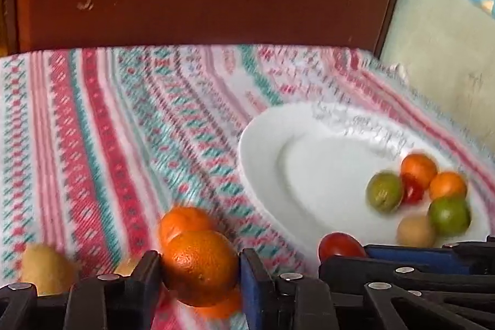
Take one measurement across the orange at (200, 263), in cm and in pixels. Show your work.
Physical size ~ 2.9 cm
Edge pixels: (200, 231), (200, 306)
Apparent size = 306 - 231 = 75 px
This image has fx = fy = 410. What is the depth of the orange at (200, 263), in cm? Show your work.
Depth = focal length * physical size / apparent size = 410 * 2.9 / 75 = 15.9 cm
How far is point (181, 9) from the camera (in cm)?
37.2
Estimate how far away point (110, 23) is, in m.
0.357
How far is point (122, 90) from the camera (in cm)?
34.8
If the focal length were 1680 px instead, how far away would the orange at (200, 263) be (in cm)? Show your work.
Depth = focal length * physical size / apparent size = 1680 * 2.9 / 75 = 65.0 cm
